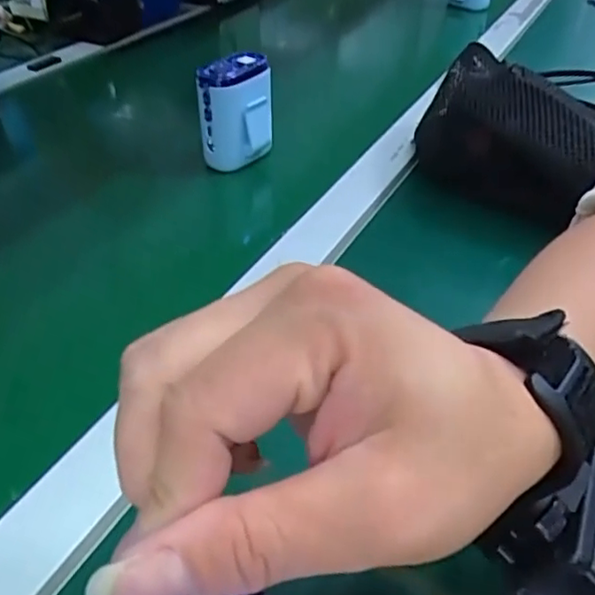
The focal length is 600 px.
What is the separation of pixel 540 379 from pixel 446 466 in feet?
0.17

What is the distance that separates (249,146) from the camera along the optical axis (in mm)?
514

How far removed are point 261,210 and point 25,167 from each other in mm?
229

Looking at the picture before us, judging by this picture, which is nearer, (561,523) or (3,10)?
(561,523)

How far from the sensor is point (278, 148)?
144.1 cm

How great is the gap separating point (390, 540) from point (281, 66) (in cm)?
118.1

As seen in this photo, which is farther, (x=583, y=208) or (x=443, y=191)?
(x=443, y=191)

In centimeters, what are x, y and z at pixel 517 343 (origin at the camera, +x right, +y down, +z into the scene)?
(6.4, 1.3, 17.5)

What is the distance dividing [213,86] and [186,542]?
1.372 feet

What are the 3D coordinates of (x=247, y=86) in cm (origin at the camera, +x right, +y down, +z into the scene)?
(-4.0, -17.0, 48.8)

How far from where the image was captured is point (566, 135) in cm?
41.1

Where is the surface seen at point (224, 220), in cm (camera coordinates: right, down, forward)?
(-6.9, -7.3, 57.5)

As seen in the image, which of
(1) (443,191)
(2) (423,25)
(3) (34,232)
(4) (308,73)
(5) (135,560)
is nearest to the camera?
(5) (135,560)

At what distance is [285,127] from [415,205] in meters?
0.95

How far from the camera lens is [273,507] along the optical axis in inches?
5.00

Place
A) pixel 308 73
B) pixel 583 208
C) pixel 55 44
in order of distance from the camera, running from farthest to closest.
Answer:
pixel 308 73
pixel 55 44
pixel 583 208

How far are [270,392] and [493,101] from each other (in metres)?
0.40

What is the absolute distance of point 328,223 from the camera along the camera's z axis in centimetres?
46.7

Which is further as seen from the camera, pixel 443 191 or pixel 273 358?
pixel 443 191

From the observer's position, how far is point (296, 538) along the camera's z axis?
0.412ft

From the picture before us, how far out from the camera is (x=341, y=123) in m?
1.36

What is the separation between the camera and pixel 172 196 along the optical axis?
56.3 centimetres

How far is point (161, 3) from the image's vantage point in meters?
0.83
